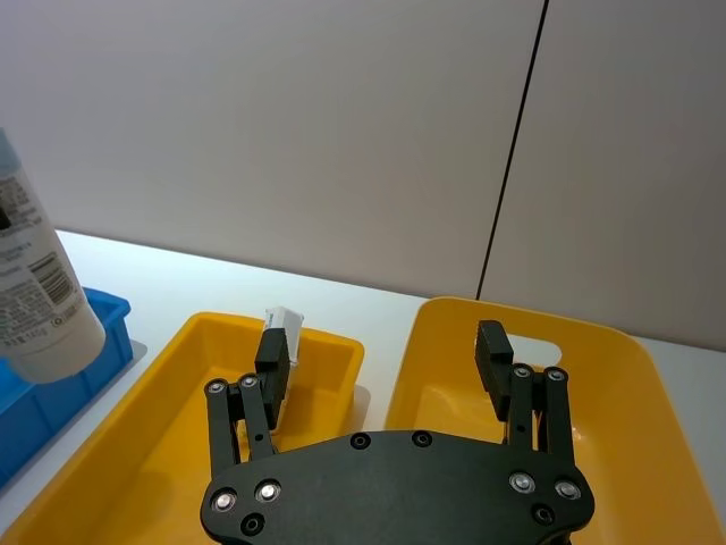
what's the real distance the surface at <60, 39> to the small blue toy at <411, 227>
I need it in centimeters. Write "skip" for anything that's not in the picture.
skip
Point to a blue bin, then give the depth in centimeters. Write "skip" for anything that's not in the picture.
<75, 401>, 41.3 centimetres
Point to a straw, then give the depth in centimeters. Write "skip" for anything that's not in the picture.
skip
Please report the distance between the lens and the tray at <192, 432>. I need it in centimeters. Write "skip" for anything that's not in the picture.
roughly 40.8 centimetres
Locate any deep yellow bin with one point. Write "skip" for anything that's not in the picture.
<613, 386>
